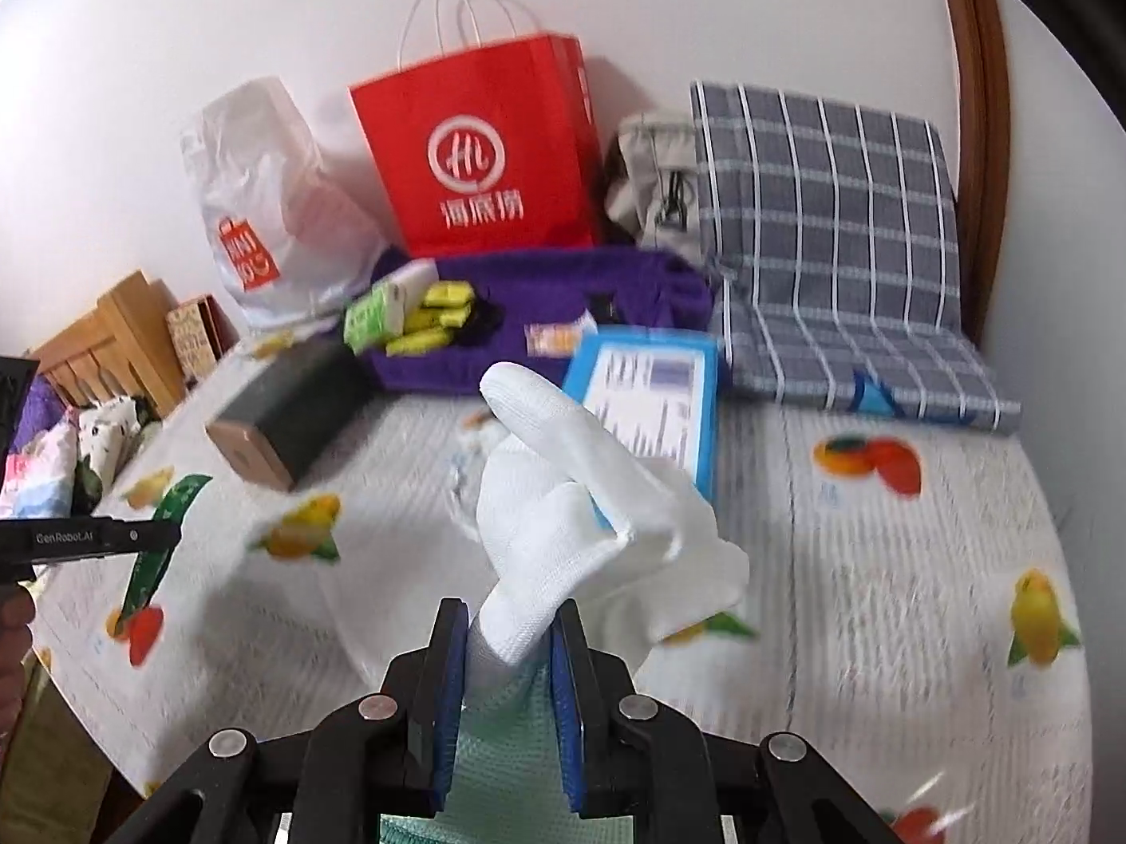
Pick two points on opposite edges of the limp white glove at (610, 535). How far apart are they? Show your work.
Real span ≈ 6.9 cm
Edges: (479, 530), (727, 541)
Span in pixels = √((727 - 479)² + (541 - 530)²) = 248 px
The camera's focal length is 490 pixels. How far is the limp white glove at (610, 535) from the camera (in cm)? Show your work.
Depth = focal length · real span / span in pixels = 490 · 6.9 / 248 = 13.6 cm
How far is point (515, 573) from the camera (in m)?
0.121
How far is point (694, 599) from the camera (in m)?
0.120
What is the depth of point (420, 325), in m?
0.437
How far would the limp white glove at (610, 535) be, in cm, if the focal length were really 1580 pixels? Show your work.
Depth = focal length · real span / span in pixels = 1580 · 6.9 / 248 = 44.0 cm
